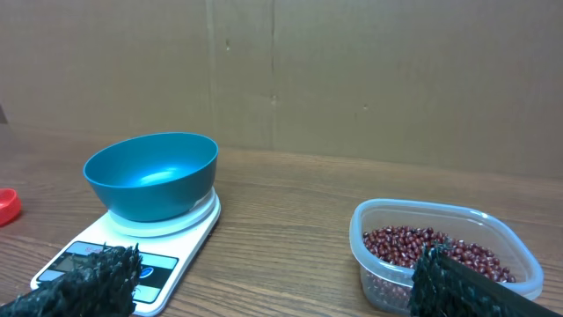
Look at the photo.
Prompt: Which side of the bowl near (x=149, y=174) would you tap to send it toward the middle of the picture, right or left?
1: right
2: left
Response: 2

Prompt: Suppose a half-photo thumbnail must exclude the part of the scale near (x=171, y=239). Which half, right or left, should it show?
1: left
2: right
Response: 2

